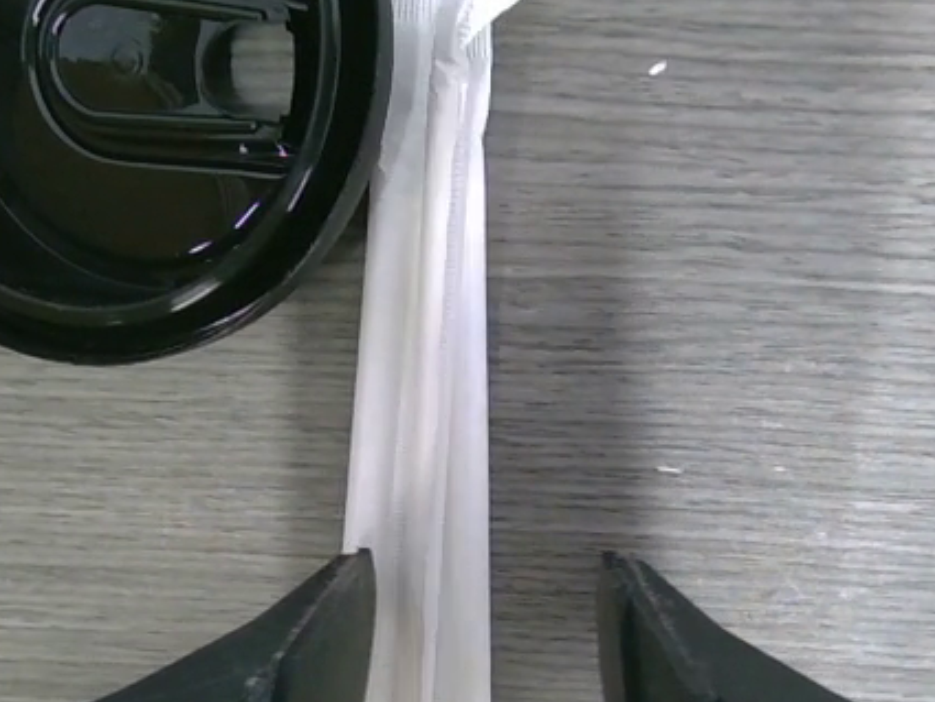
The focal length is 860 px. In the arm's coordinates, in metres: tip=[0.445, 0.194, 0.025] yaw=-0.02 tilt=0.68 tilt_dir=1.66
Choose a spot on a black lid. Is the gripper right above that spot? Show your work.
Black lid: pixel (47, 133)
Where the gripper would land: (488, 577)
Offset right in the image ≈ -0.071 m
Offset up in the image ≈ 0.074 m
Image right, in the arm's axes = (cos(yaw), sin(yaw)) = (cos(-0.02), sin(-0.02)) = (1.000, -0.020)
Image up, in the arm's axes = (-sin(yaw), cos(yaw)) = (0.020, 1.000)
Move = offset right × image right + offset up × image up = -0.071 × (1.000, -0.020) + 0.074 × (0.020, 1.000) = (-0.070, 0.075) m
Goal = tip + move = (0.445, 0.194) + (-0.070, 0.075) = (0.375, 0.269) m
Distance to move = √((-0.070)² + 0.075²) = 0.103 m
Lined up (within 0.02 m)? 0.103 ≥ 0.02, so no
